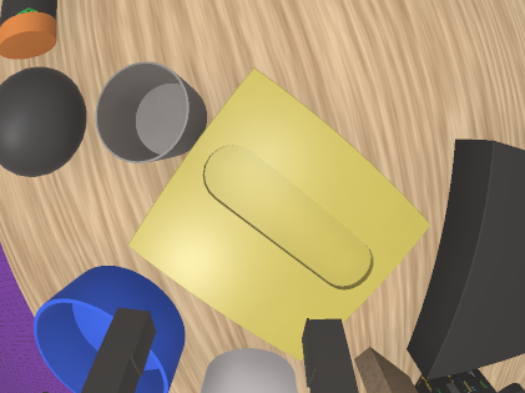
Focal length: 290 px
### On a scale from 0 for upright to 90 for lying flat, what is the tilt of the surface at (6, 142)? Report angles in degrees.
66°

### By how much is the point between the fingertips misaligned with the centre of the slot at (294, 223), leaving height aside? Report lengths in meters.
0.048 meters

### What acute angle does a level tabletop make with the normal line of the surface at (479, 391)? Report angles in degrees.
0°

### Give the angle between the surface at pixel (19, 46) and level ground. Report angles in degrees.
90°

